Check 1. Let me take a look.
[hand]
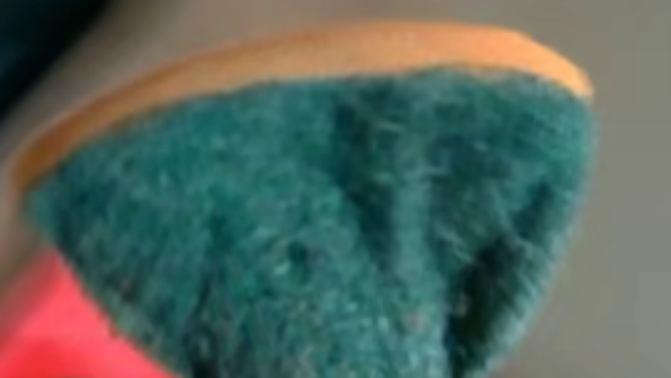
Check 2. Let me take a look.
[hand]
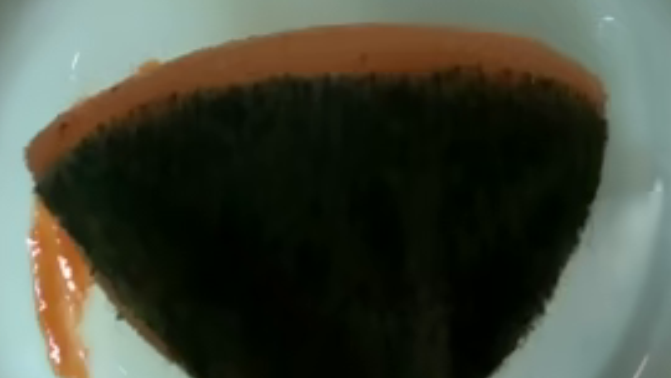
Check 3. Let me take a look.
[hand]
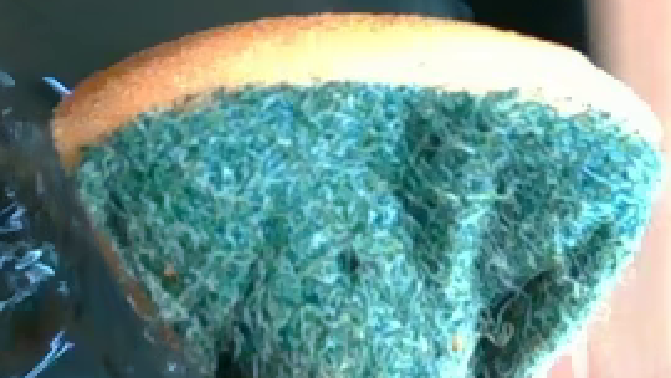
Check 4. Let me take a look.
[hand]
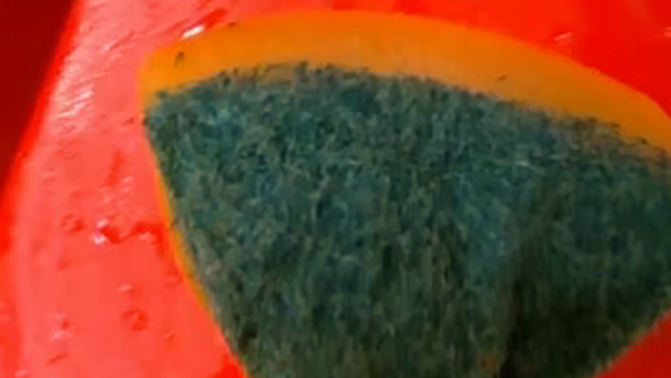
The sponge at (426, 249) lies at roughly 7 cm from the camera.
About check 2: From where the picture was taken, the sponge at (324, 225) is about 7 cm away.
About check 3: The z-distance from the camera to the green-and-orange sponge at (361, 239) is 7 cm.
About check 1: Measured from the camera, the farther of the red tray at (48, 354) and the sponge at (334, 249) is the red tray.
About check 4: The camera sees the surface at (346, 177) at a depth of 7 cm.
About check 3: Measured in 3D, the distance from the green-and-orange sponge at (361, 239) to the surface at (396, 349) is 1 cm.
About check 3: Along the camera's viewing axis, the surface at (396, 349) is 7 cm out.
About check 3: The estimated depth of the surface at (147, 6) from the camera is 13 cm.
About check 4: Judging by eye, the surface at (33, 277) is 17 cm from the camera.
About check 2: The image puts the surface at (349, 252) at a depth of 7 cm.
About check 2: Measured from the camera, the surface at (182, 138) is 7 cm away.
